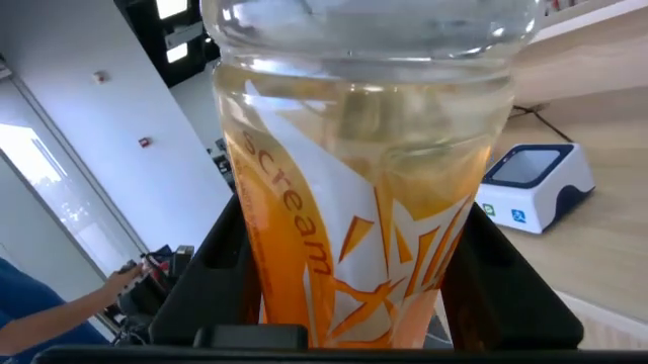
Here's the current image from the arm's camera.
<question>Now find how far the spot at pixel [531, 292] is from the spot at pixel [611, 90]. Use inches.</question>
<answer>31.0 in</answer>
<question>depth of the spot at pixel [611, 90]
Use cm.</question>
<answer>64.1 cm</answer>
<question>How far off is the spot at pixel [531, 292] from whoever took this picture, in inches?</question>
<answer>2.9 in</answer>
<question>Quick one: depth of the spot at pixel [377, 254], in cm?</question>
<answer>7.3 cm</answer>
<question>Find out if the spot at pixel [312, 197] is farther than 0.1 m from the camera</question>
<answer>no</answer>
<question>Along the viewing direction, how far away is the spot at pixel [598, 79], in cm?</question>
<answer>65.1 cm</answer>
